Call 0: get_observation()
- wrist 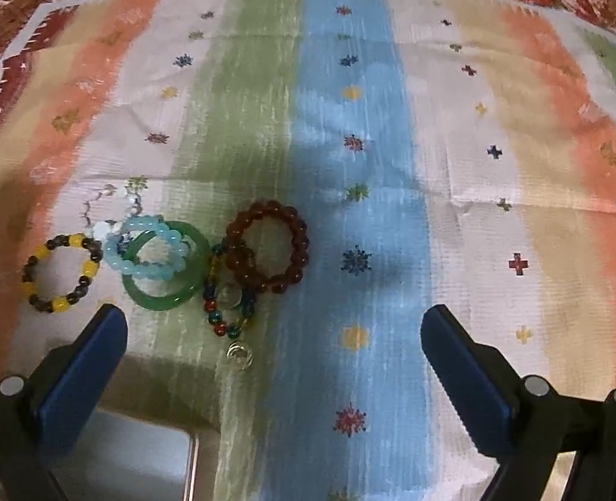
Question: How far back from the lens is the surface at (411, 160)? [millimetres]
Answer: Approximately 313mm.

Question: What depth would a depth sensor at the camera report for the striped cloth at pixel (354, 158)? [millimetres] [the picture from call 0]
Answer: Approximately 312mm.

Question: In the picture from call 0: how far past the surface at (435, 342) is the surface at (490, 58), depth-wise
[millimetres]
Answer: Approximately 264mm.

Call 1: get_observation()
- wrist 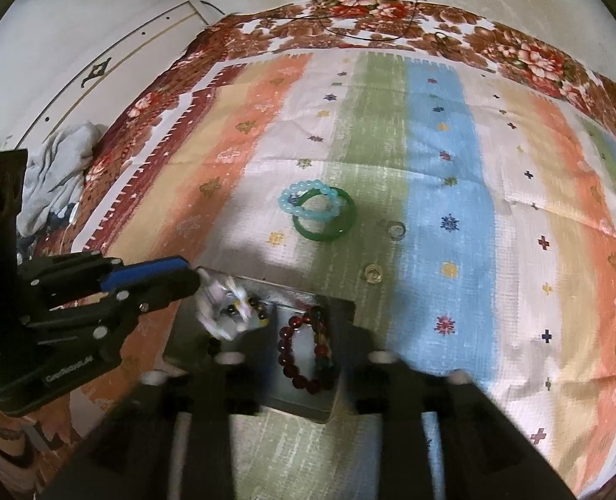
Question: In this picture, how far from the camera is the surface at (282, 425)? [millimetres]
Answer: Approximately 195mm.

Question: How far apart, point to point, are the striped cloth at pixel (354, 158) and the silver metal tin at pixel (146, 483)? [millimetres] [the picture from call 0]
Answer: Approximately 290mm.

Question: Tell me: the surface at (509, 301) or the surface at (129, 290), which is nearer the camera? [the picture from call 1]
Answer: The surface at (129, 290).

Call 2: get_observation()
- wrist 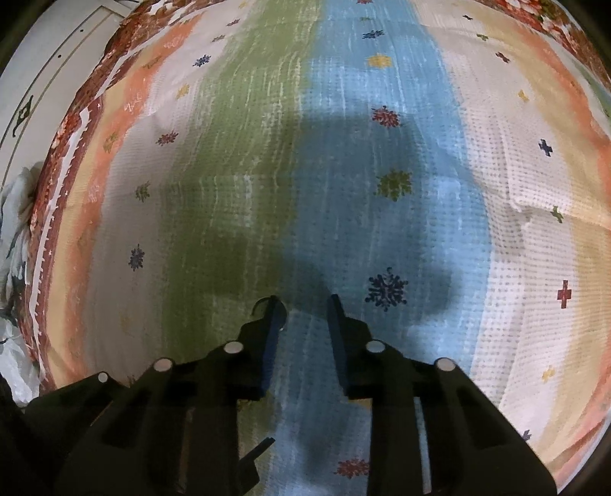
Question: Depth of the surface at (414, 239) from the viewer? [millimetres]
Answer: Approximately 116mm.

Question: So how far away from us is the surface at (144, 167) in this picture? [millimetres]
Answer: Approximately 174mm.

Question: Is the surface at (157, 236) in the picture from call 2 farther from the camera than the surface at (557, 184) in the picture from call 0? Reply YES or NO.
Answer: NO.

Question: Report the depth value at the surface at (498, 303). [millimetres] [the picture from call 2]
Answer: Approximately 98mm.

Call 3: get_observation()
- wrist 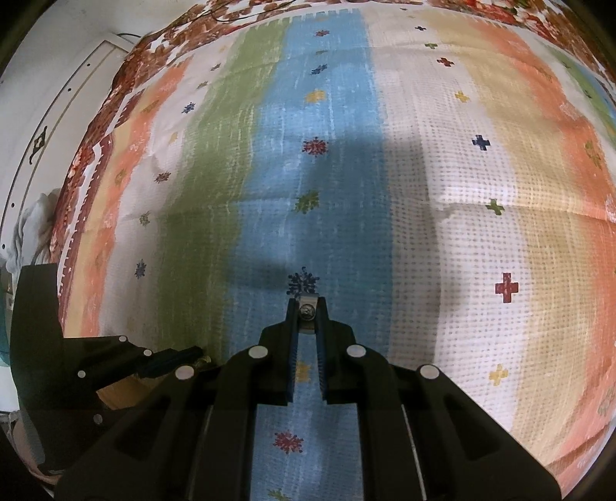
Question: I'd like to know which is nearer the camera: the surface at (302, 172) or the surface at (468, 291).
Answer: The surface at (468, 291).

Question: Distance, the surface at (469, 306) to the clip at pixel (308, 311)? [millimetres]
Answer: Approximately 103mm.

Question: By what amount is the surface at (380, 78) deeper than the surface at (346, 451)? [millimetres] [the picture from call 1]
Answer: Approximately 234mm.

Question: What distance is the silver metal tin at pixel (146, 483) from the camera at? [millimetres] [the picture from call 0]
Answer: Approximately 150mm.

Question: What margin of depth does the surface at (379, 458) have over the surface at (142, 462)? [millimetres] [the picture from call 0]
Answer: Approximately 59mm.

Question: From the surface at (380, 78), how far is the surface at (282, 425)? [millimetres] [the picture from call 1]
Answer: Approximately 568mm.

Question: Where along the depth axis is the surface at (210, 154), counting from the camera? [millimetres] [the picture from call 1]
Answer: Approximately 384mm.

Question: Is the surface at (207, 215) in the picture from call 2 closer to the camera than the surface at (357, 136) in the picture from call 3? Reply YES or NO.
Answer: YES.

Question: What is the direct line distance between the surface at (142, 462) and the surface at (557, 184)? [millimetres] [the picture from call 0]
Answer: Approximately 411mm.

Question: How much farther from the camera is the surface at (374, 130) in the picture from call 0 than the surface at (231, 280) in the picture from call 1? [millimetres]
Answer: 117mm.

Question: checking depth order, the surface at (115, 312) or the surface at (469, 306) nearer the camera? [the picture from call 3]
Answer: The surface at (469, 306).

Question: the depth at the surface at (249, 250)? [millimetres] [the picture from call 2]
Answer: Approximately 137mm.

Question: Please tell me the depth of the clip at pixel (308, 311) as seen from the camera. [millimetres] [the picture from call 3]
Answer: Approximately 113mm.

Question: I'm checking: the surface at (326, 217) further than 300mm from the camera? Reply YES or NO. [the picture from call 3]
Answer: NO.

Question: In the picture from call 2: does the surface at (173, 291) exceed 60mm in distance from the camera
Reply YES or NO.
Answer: YES.

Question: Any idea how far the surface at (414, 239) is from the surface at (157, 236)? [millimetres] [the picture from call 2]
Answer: Approximately 176mm.

